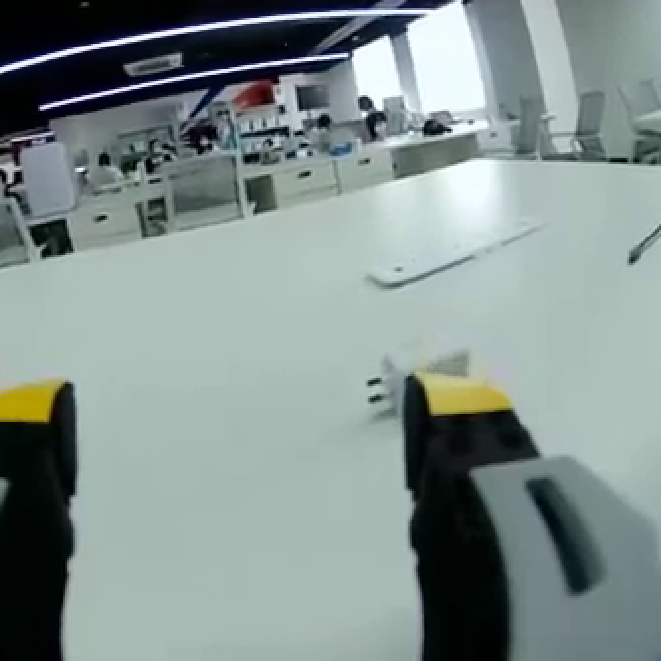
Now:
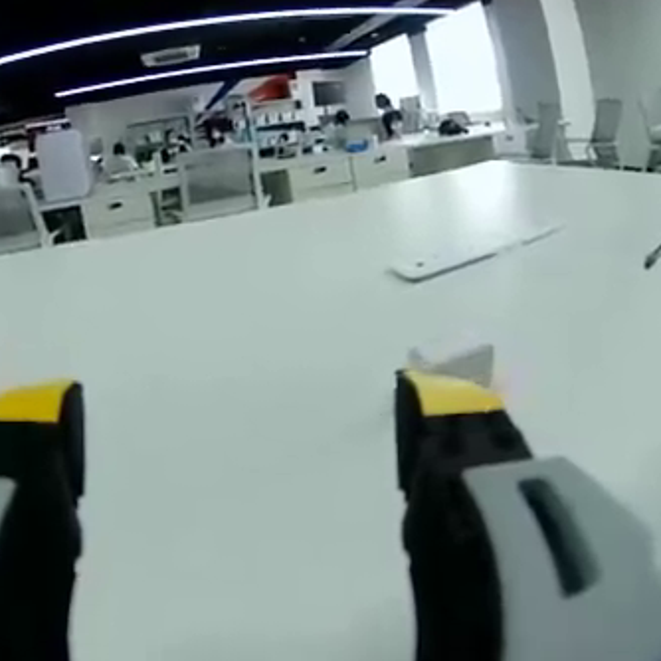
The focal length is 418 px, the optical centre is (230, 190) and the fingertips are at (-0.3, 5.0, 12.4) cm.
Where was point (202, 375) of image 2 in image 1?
[185, 386]
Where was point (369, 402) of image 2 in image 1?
[353, 408]
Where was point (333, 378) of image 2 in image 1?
[312, 387]
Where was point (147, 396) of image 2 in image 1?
[132, 407]
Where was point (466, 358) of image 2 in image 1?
[445, 362]
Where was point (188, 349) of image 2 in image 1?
[171, 361]
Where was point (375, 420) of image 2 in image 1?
[360, 426]
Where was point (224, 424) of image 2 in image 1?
[207, 434]
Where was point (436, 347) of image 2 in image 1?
[410, 353]
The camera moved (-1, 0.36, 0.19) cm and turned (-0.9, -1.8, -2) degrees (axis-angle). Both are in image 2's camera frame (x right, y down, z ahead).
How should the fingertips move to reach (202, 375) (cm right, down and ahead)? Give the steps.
In image 1: (185, 386)
Lens distortion: too large to triangulate
Depth ~ 31.1 cm
Right of the camera ~ -2.2 cm
Down from the camera ~ 14.8 cm
From the fingertips = (right, down, depth) - fingertips = (-2.2, 14.8, 31.1) - (-0.3, 5.0, 12.4) = (-1.9, 9.8, 18.7) cm
Between the fingers? no
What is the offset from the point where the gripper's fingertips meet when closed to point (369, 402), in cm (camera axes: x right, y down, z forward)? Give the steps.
In image 1: (353, 408)
Lens distortion: too large to triangulate
Depth ~ 23.5 cm
Right of the camera ~ 9.0 cm
Down from the camera ~ 13.8 cm
From the fingertips = (right, down, depth) - fingertips = (9.0, 13.8, 23.5) - (-0.3, 5.0, 12.4) = (9.3, 8.8, 11.1) cm
Between the fingers? no
